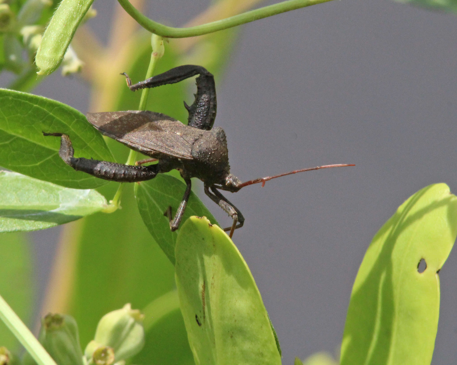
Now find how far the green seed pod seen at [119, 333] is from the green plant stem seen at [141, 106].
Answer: 3.3 centimetres
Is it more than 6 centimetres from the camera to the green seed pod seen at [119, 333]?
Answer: yes
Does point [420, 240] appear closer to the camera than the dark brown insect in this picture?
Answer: yes
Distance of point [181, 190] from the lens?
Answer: 11.5 centimetres
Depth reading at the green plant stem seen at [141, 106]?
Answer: 11.2 centimetres
